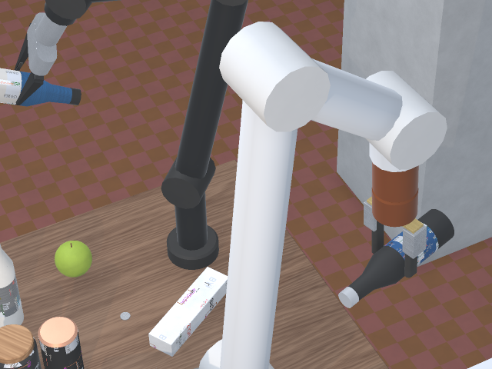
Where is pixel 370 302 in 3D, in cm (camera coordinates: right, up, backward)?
(32.0, -30.4, -340.9)

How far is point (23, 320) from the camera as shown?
7.766 feet

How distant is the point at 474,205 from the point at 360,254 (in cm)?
33.2

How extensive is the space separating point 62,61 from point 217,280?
1.913 metres

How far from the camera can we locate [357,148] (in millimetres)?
3571

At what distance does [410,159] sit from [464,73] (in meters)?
1.188

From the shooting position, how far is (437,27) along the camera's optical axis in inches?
116.12

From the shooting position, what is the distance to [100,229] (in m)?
2.527

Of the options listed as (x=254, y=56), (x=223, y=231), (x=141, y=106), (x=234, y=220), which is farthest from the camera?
(x=141, y=106)

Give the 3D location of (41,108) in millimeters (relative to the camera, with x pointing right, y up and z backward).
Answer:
(-616, 230, -3978)

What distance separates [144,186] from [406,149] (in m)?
1.886

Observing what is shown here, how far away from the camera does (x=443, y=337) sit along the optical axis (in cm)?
332.3

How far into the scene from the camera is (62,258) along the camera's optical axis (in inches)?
94.53

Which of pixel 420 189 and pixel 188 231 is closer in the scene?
pixel 188 231

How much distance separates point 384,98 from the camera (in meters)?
1.870

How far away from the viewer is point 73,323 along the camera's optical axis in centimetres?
220.3

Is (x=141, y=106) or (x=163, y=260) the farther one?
(x=141, y=106)
